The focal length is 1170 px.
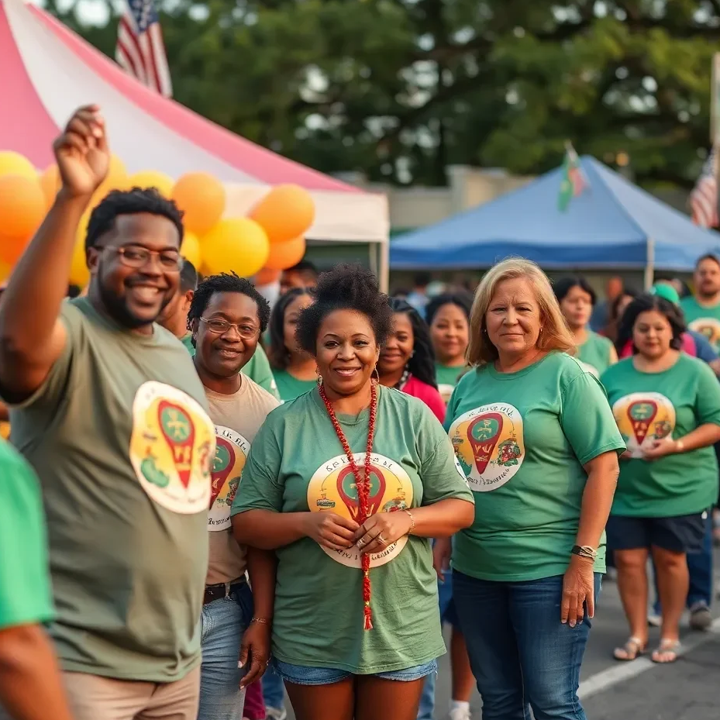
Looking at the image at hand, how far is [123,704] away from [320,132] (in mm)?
27120

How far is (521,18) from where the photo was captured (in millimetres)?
25357

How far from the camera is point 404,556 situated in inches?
130

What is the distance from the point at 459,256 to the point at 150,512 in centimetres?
1151

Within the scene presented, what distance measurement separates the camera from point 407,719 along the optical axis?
131 inches

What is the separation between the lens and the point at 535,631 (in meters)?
3.66

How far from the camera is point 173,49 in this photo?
28.6 meters

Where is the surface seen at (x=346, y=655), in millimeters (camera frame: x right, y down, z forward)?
(-39, 830, 3271)

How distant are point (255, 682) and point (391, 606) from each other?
0.80m

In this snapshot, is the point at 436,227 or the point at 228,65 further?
the point at 228,65

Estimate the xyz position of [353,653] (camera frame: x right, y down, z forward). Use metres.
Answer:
(-0.02, 0.82, 3.26)

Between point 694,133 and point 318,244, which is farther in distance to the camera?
point 694,133

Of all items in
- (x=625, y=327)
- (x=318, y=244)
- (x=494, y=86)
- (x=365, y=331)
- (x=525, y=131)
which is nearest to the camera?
(x=365, y=331)

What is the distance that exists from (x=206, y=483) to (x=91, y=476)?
0.95 feet

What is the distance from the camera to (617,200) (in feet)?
43.4

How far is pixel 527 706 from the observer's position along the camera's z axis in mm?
3852

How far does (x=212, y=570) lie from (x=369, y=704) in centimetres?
60

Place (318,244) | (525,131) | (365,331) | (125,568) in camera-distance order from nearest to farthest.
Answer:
(125,568), (365,331), (318,244), (525,131)

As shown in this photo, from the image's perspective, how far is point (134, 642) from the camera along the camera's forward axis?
7.97ft

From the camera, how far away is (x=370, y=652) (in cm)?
324

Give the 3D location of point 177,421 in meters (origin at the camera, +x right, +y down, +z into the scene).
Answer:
(-0.39, 0.13, 2.48)

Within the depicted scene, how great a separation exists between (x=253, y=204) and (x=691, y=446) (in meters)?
3.57

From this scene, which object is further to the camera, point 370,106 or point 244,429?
point 370,106
